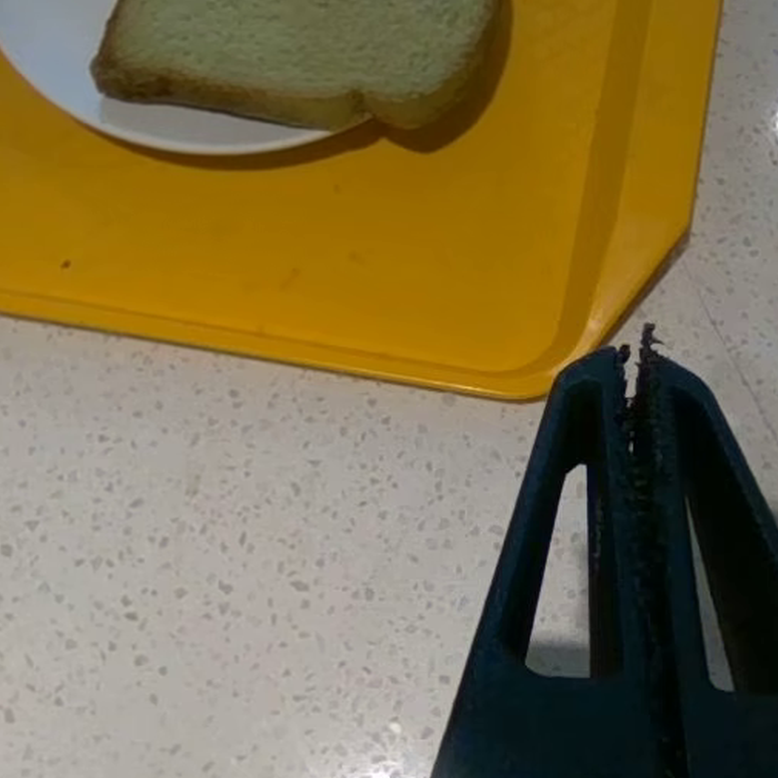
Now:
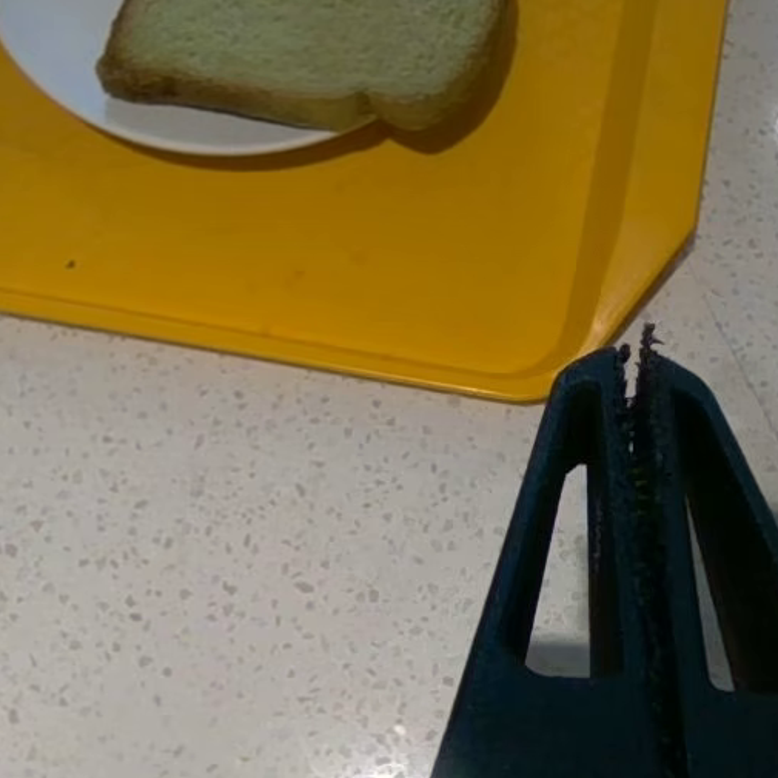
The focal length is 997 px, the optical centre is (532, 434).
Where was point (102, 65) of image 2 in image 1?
[97, 65]
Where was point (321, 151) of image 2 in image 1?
[315, 150]
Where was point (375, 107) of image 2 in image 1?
[369, 105]
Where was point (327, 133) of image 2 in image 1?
[321, 132]
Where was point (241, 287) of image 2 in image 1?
[236, 286]
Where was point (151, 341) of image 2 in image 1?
[147, 340]
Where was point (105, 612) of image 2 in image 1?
[101, 611]
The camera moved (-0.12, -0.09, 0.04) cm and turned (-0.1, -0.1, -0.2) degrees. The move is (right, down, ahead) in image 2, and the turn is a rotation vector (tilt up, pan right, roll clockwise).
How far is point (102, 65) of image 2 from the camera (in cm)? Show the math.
Match in image 1: (97, 65)
Lens distortion: small
Corrected for the turn = (97, 65) rotated by (0.1, 0.1, 0.2) degrees = (100, 62)
Disparity in y = 62 - 65 = -3 px, too small to triangulate
Depth by eye ≈ 33.4 cm
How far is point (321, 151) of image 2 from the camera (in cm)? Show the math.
Match in image 1: (315, 150)
Lens distortion: small
Corrected for the turn = (315, 150) rotated by (0.1, 0.1, 0.2) degrees = (318, 147)
Disparity in y = 147 - 151 = -4 px, too small to triangulate
Depth by eye ≈ 36.4 cm
